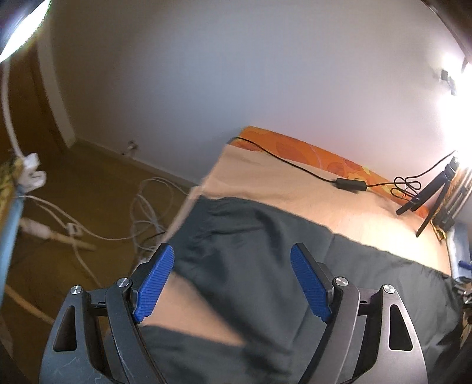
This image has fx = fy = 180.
Distance from camera: which is greater, the surface at (261, 169) or the surface at (142, 201)? surface at (142, 201)
In this image, which is closer: the surface at (161, 100) or the peach sheet seen at (295, 189)? peach sheet seen at (295, 189)
how about the surface at (130, 214), is it farther than 30 cm from the camera Yes
What's the camera's distance to the surface at (281, 225) (cm)? Just the number. 24.7
Which one is more distant from the lens: the surface at (270, 329) or the surface at (341, 122)? surface at (341, 122)
How far off is the surface at (281, 225) from the peach sheet seen at (295, 189) (cm)? Just the number. 8.4
